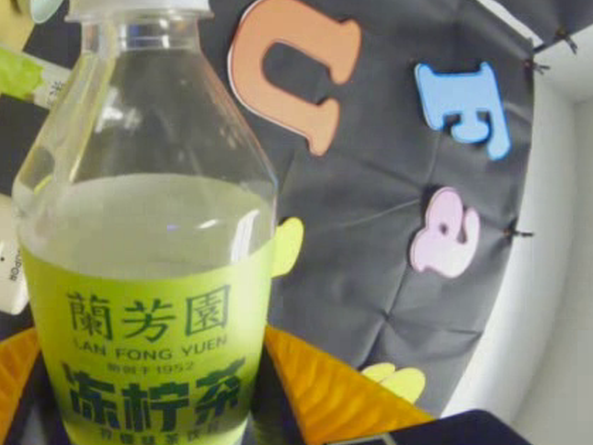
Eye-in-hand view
> How far are the surface at (544, 223) and the bottle at (147, 221) from each other (mm)? A rough figure will do.
1591 mm
> How far are the surface at (71, 106) and the surface at (130, 226) from each other (mm)? A rough figure will do.
34 mm
> How far are the surface at (258, 404) and the surface at (330, 298) from each other (mm)? A rough figure will do.
813 mm
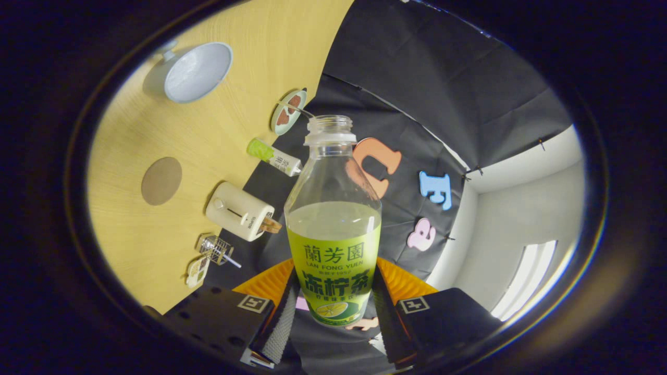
> How far are the surface at (390, 175) and the bottle at (333, 229) from each other (mm)? A rough figure will do.
833 mm
> How far are the small cream toaster at (239, 211) and the surface at (414, 272) from each other (mm)? A rough figure will do.
1094 mm
> How far are the surface at (295, 264) and the surface at (471, 246) from each other (mm)? A rough figure will do.
2001 mm
